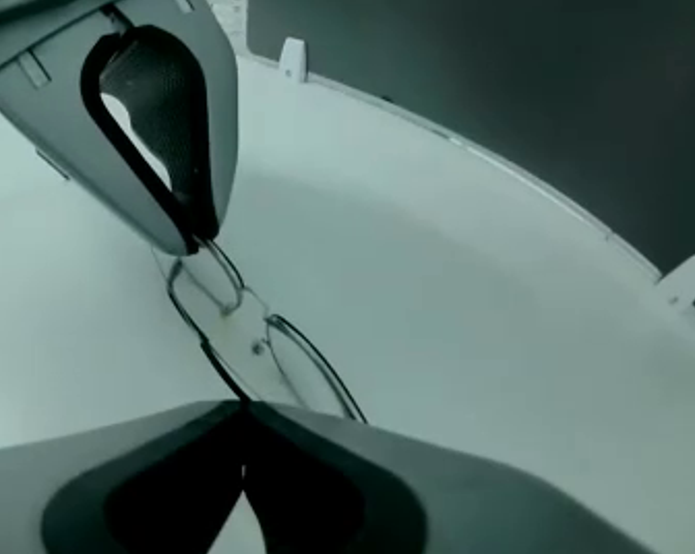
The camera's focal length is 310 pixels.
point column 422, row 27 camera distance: 11in.
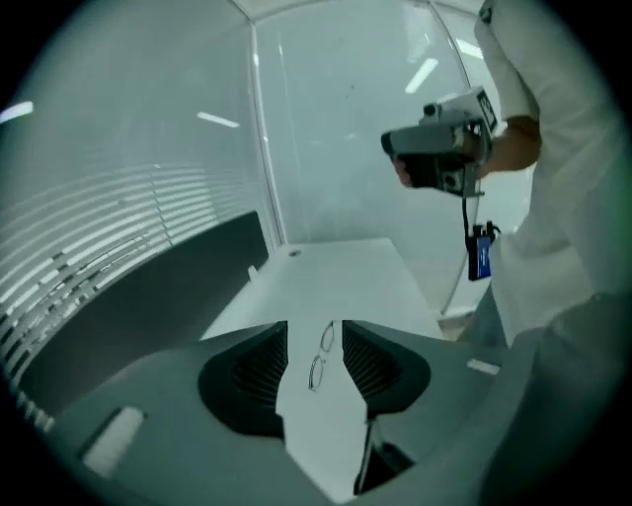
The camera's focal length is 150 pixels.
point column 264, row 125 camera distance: 25in.
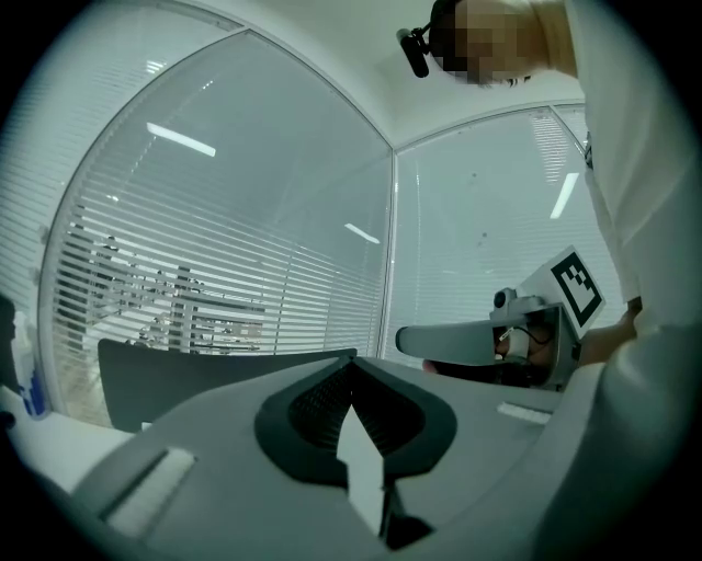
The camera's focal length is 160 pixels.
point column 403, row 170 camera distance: 39in.
